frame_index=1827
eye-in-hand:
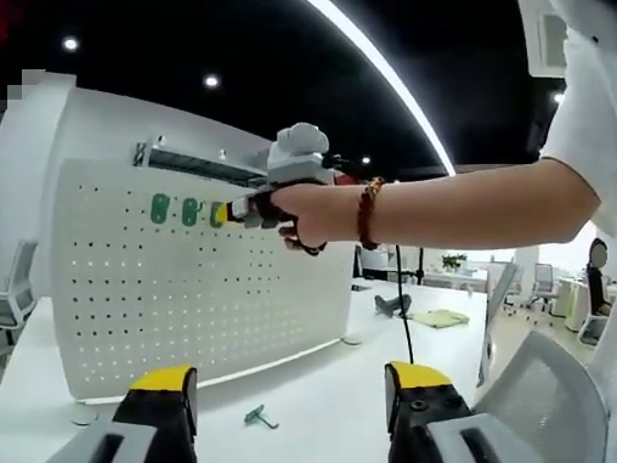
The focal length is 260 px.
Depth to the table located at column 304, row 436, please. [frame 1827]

11.0 inches

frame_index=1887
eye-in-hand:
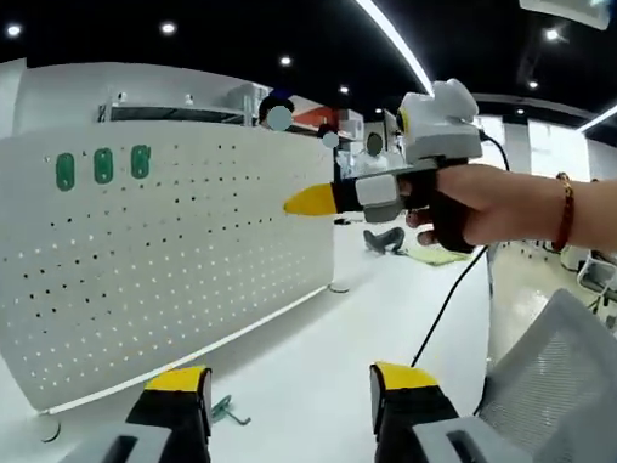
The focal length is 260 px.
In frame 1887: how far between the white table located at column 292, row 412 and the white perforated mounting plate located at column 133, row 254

11.4 inches

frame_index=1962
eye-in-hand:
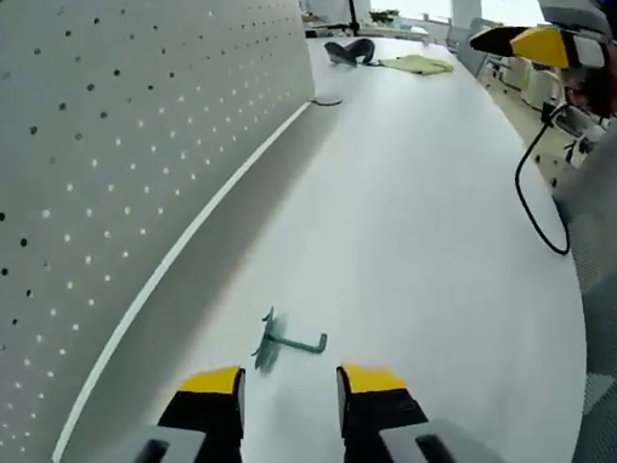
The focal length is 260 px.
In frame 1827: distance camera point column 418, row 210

7.8 inches

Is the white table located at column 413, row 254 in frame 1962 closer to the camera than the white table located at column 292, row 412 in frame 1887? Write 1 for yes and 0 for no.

1

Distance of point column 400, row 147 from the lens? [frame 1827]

176.9 inches

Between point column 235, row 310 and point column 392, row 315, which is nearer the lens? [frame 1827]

Point column 235, row 310

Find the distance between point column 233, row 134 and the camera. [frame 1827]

128.8 inches

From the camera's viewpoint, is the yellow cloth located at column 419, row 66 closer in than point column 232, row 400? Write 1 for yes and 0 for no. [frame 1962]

0

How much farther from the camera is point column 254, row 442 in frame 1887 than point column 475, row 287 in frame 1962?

1.6 inches

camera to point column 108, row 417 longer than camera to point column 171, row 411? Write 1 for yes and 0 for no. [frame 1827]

1

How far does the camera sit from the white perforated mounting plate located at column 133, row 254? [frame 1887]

10.9 inches

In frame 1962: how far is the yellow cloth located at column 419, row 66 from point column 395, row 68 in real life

3.6 inches

